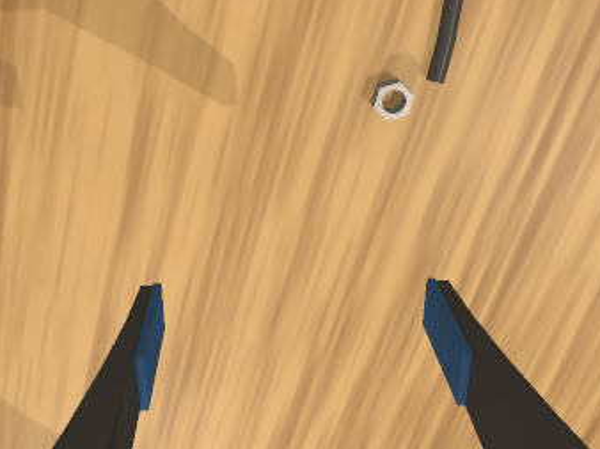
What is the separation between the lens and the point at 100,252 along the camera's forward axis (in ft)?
0.858

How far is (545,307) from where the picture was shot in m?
0.286

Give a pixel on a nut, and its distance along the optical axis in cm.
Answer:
(400, 107), 23.8 cm

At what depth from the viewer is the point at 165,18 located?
0.222m

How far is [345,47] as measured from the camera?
9.08 inches

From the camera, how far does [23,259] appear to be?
26.1cm

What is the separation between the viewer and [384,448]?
0.316 meters

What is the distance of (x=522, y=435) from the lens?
0.385ft

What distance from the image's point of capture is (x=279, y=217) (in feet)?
0.851
